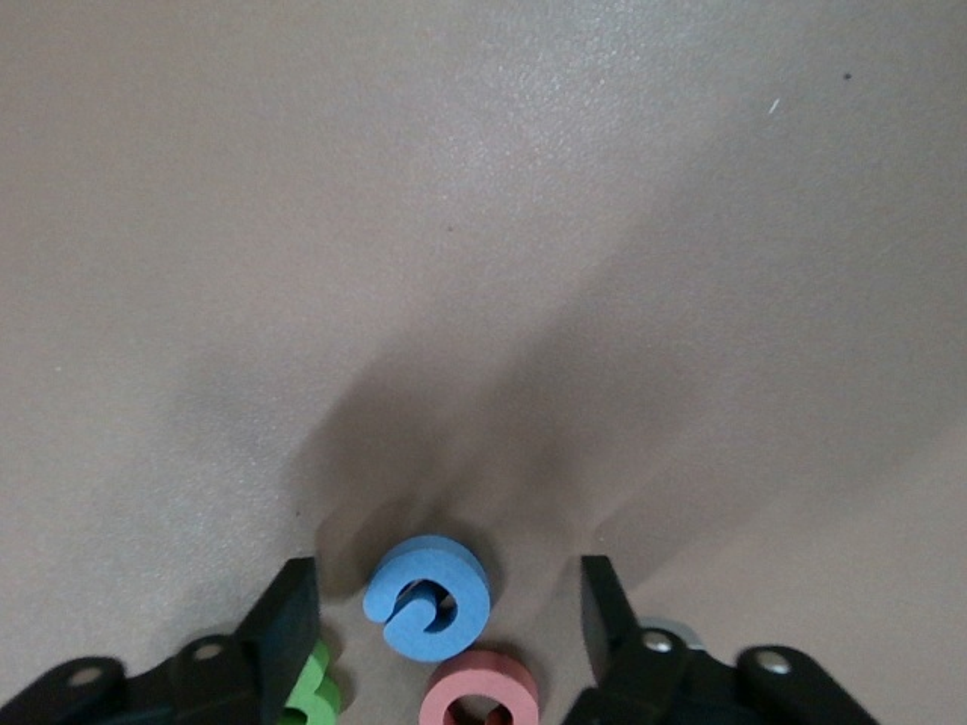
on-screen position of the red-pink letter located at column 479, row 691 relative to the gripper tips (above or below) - below
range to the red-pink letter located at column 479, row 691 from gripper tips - 1.2 inches
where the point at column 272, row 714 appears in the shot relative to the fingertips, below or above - below
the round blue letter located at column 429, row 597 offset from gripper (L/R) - 0.2 inches left
